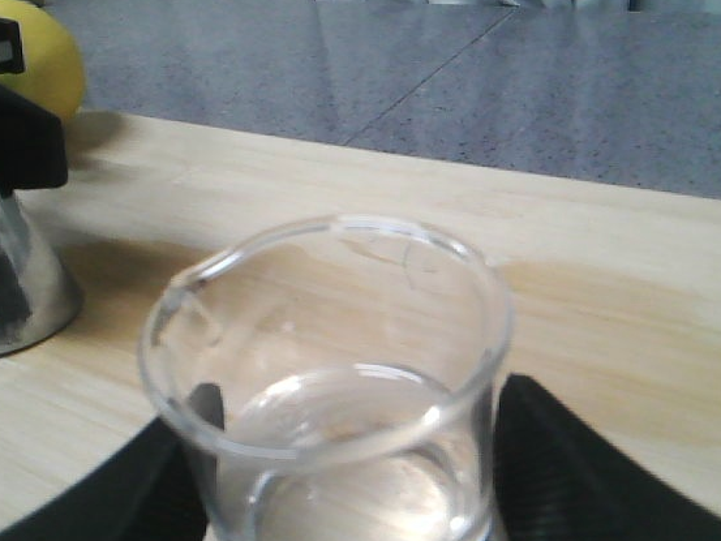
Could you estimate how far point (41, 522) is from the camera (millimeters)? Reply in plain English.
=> In this image, the depth of point (41, 522) is roughly 72 millimeters.
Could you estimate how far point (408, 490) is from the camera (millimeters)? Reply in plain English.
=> In this image, the depth of point (408, 490) is roughly 121 millimeters.
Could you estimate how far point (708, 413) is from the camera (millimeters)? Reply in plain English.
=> In this image, the depth of point (708, 413) is roughly 141 millimeters.
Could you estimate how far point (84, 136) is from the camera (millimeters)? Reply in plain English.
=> In this image, the depth of point (84, 136) is roughly 315 millimeters.
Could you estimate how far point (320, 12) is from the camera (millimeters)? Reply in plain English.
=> In this image, the depth of point (320, 12) is roughly 569 millimeters.
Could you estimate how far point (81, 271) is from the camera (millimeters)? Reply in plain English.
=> In this image, the depth of point (81, 271) is roughly 213 millimeters.
